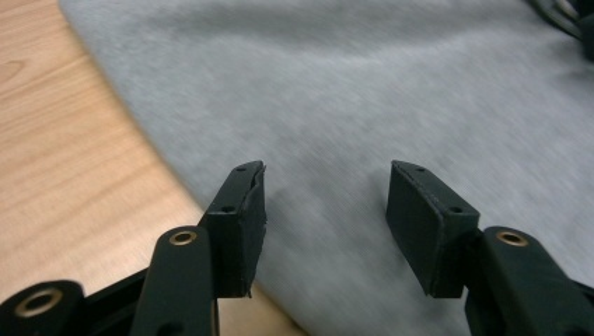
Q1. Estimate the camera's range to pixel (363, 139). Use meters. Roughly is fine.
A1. 0.11 metres

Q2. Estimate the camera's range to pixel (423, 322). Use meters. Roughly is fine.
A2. 0.08 metres

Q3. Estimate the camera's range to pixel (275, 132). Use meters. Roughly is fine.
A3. 0.11 metres

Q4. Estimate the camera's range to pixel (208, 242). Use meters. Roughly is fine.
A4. 0.07 metres

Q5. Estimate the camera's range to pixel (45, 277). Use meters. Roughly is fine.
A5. 0.10 metres

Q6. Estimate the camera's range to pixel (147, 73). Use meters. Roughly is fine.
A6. 0.13 metres

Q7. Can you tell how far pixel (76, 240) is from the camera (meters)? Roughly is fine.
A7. 0.11 metres

